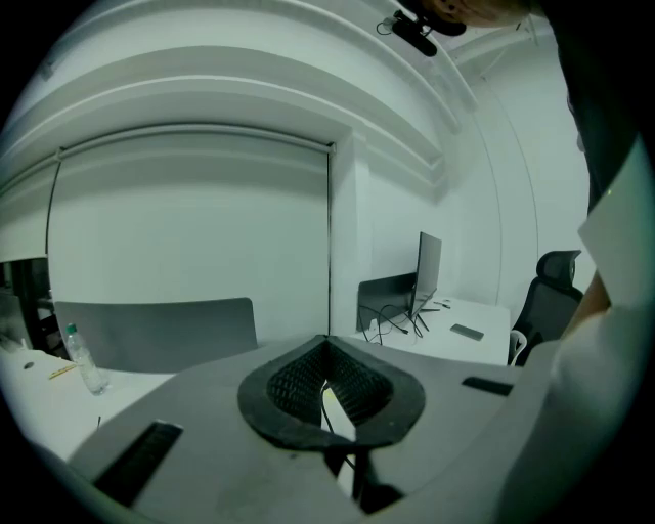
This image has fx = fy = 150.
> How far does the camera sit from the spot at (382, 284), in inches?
27.7 in
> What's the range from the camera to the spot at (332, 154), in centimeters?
82.3 cm
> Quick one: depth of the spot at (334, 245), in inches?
33.7 in
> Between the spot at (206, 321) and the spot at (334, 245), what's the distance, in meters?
0.684 m
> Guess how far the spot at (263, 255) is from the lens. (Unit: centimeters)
70.1 cm
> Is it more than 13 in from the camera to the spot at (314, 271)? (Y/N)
Y
